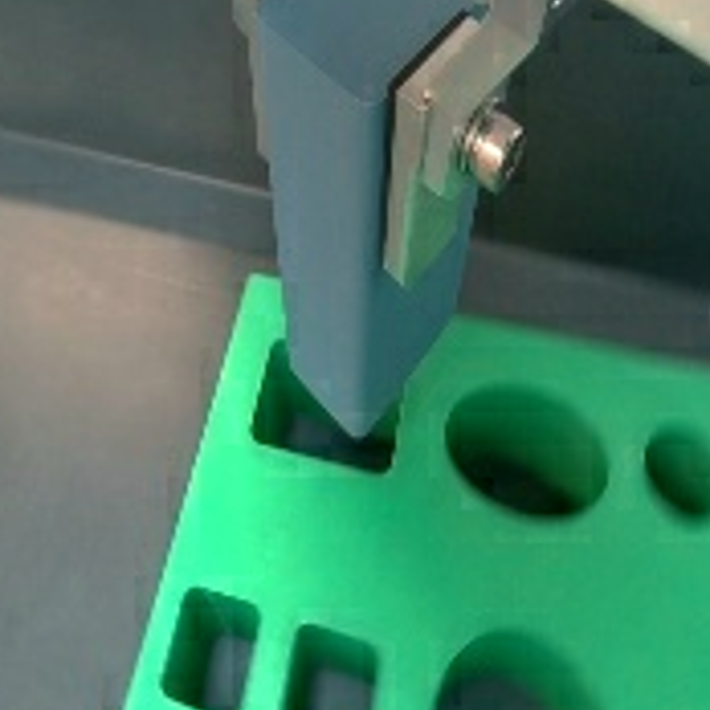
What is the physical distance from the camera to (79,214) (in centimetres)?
33.9

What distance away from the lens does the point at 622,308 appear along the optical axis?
0.305 meters

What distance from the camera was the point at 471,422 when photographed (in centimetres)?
24.8

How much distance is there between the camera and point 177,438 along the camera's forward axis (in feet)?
0.936

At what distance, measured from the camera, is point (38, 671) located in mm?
247

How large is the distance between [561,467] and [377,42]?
172 millimetres

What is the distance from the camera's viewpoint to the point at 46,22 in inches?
12.44

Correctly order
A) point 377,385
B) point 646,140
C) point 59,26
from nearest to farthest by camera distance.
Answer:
point 377,385, point 646,140, point 59,26

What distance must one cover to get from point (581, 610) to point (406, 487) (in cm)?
6.1

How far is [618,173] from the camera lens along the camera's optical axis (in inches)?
11.17

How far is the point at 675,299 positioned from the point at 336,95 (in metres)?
0.246

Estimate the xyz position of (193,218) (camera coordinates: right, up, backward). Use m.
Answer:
(-0.087, 0.055, -0.335)

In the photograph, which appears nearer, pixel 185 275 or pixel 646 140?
pixel 646 140

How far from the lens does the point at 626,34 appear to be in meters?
0.250

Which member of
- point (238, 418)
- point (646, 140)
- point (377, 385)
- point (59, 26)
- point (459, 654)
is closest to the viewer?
point (377, 385)

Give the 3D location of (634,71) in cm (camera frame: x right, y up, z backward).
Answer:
(11.2, 8.6, -25.7)

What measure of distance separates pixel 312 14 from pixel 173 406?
20.0 centimetres

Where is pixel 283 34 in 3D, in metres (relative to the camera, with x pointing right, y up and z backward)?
(-0.013, 0.045, -0.117)

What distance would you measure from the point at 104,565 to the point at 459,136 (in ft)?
0.719

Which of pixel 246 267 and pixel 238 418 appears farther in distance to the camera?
pixel 246 267

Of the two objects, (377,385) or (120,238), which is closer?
(377,385)

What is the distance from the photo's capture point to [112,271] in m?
0.323

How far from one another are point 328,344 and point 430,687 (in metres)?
0.087
